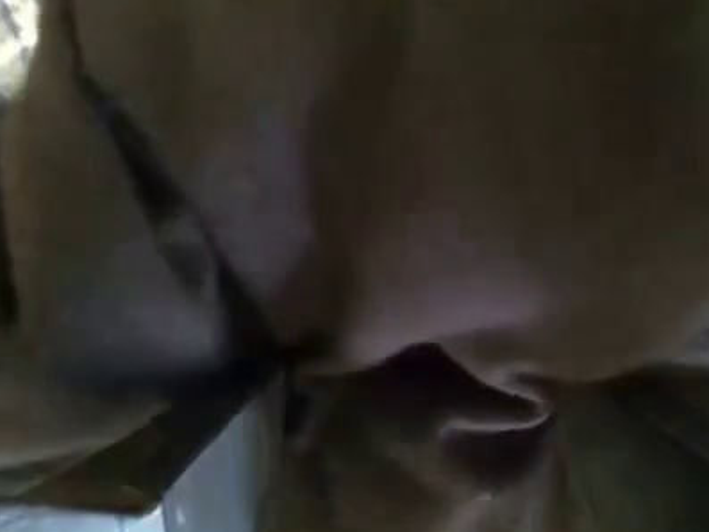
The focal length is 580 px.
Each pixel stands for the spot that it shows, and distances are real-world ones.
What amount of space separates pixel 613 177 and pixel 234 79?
0.163 ft

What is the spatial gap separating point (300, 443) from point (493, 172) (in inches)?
2.32

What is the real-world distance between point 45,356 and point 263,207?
37 millimetres

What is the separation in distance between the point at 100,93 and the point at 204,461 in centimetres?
5.0

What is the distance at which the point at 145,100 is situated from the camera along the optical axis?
0.078 m

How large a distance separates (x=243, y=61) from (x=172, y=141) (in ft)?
0.047

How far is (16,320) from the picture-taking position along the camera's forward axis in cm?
8.3

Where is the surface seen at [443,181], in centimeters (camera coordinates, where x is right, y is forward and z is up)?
(1.2, 7.4, 1.1)

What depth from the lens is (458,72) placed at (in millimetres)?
71

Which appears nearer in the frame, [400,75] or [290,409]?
[400,75]

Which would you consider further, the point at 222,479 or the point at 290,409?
the point at 290,409

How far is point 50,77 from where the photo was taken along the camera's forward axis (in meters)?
0.079

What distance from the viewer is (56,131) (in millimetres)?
79

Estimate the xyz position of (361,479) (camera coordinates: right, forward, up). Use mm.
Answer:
(1, 101, -38)

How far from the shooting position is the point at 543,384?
0.089 meters

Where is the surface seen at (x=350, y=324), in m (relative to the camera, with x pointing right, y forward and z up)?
(-0.001, 0.085, -0.009)

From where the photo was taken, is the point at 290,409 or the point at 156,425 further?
the point at 290,409

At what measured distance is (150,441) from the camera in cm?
6.7

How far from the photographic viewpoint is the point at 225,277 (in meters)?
0.085

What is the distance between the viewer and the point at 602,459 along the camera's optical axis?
0.289ft
